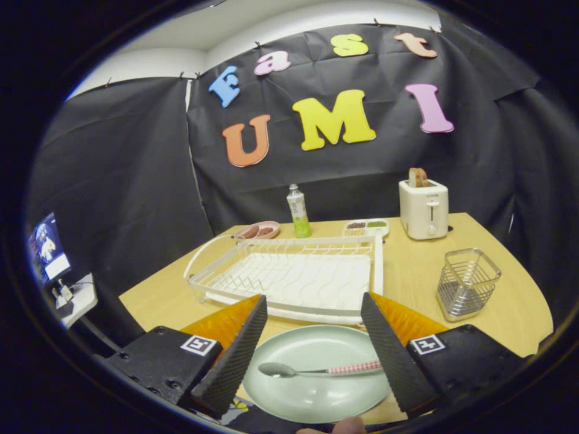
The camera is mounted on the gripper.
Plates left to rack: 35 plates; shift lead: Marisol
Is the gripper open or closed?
The gripper is open.
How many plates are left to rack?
35 plates
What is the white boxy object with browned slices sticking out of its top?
A toaster
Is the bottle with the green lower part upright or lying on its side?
The bottle is standing upright.
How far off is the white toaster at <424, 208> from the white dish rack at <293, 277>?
0.406 m.
